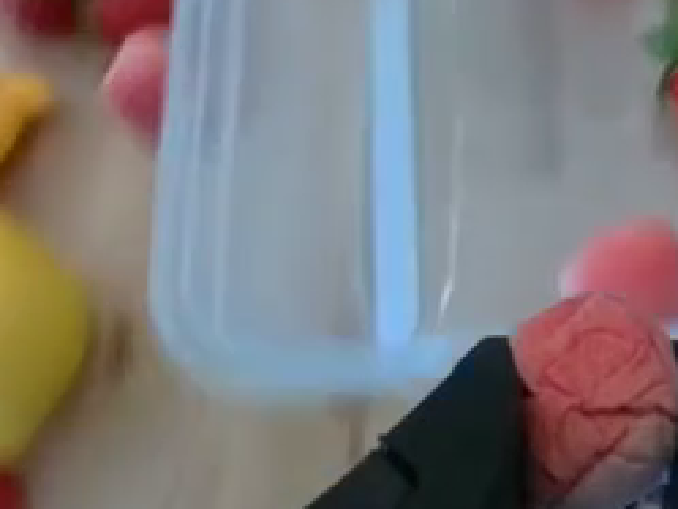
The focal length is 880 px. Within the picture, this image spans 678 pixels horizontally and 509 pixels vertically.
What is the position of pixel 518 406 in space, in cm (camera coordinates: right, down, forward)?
(1.8, 1.6, 8.9)

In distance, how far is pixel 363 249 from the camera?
0.25 m

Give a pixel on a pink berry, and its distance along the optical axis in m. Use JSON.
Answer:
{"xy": [635, 265], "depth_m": 0.203}

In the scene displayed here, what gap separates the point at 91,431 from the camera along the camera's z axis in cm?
25.9

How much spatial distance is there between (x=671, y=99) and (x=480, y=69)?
61 mm

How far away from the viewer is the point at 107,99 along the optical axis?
0.27m

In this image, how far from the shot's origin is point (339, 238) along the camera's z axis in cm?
25.7

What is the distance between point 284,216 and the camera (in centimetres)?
26.4

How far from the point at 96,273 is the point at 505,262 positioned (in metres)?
0.12

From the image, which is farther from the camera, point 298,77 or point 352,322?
point 298,77

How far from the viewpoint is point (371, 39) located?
274 mm

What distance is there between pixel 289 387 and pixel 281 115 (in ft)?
0.39

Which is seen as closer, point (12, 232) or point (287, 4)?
point (12, 232)

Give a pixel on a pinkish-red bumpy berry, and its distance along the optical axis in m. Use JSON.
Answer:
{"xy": [594, 415], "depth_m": 0.088}

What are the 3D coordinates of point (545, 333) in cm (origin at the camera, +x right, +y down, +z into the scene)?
(2.3, 0.9, 9.7)

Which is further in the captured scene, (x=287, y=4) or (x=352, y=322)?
(x=287, y=4)

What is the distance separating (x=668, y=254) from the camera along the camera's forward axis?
0.20 metres

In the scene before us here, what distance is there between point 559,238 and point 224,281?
0.309 feet

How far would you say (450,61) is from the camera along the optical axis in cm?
26.4
